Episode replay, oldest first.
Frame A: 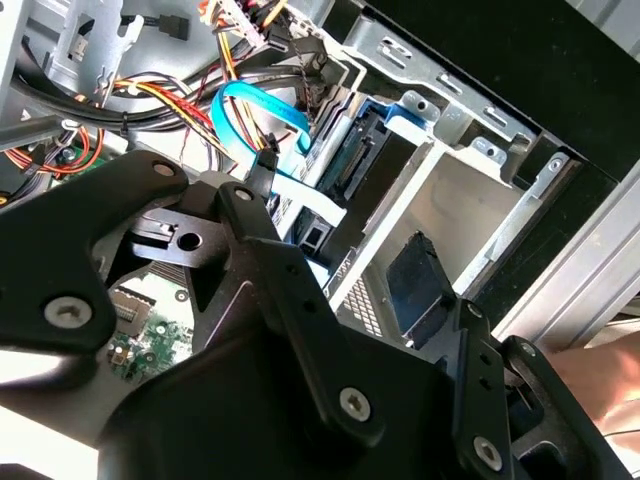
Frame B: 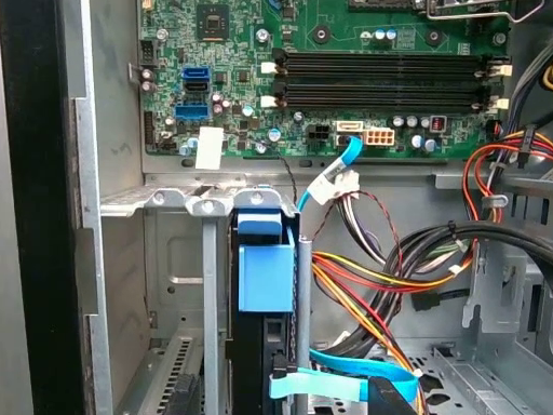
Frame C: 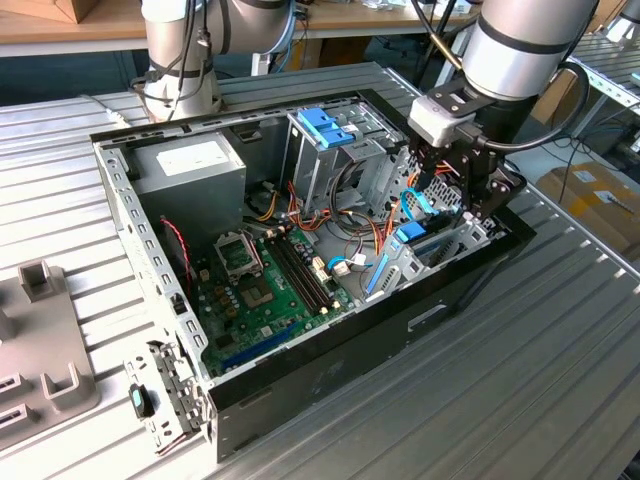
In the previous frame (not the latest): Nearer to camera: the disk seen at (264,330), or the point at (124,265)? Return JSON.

{"result": "disk seen at (264,330)"}

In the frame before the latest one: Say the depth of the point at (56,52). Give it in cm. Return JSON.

{"result_cm": 13.2}

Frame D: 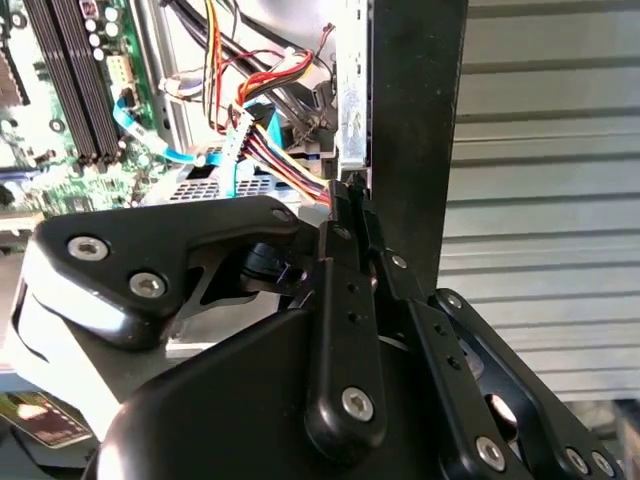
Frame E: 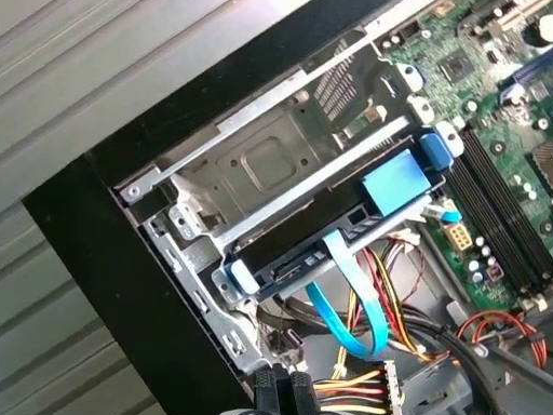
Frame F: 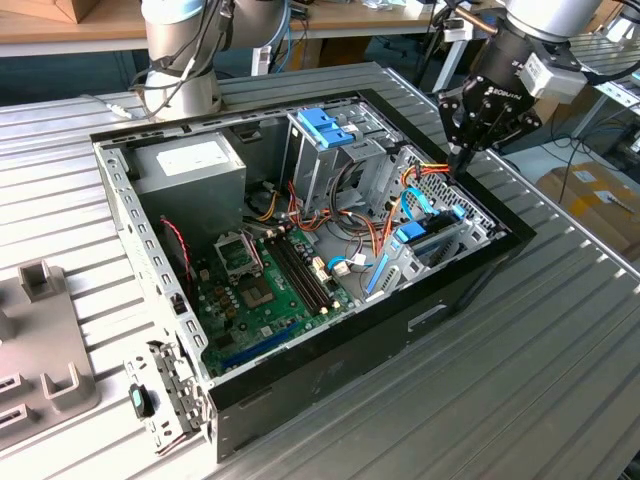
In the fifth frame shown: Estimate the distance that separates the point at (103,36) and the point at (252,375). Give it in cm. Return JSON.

{"result_cm": 30.2}

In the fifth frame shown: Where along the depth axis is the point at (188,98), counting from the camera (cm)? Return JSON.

{"result_cm": 17.8}

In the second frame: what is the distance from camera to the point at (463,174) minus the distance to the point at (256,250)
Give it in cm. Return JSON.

{"result_cm": 12.9}

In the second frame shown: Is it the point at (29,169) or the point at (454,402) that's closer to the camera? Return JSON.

{"result": "point at (29,169)"}

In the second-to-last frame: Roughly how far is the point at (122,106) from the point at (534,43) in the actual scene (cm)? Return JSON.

{"result_cm": 33.1}

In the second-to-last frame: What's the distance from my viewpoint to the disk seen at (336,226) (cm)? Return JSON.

{"result_cm": 20.1}

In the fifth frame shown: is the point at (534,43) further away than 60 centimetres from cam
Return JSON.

{"result": false}

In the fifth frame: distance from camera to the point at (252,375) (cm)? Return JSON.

{"result_cm": 18.5}

